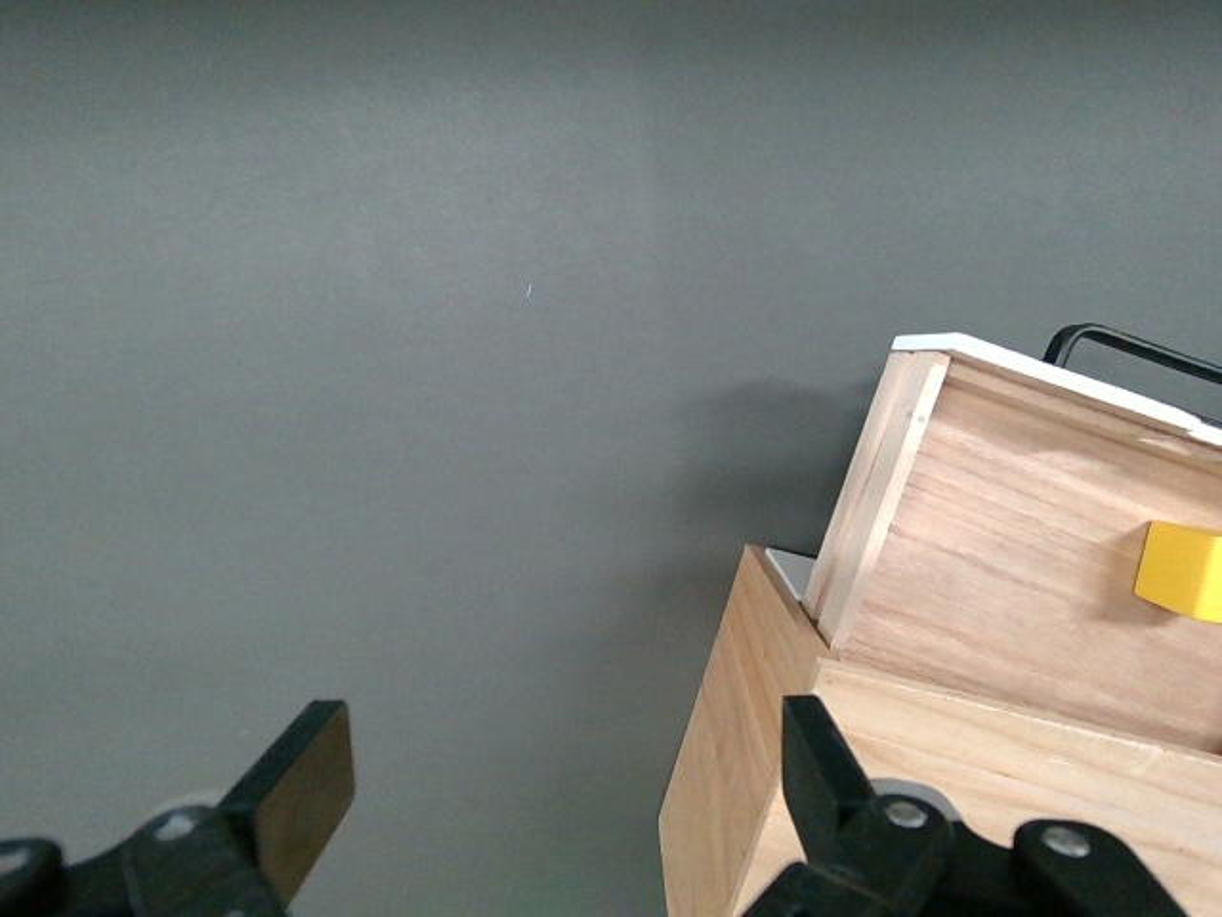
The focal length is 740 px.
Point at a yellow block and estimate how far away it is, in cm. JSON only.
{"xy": [1180, 558], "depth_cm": 44.2}
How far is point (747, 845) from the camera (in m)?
0.41
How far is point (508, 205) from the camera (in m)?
0.53
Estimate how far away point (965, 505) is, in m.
0.47
